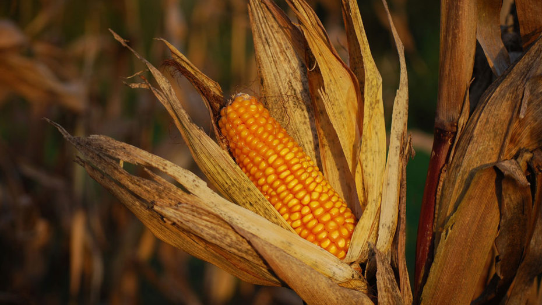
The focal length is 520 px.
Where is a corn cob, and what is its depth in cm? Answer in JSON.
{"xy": [286, 175], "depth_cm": 40.7}
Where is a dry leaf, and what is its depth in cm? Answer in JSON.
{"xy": [200, 216], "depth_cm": 37.6}
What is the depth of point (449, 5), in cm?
40.5
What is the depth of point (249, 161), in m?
0.42
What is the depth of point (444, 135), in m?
0.41
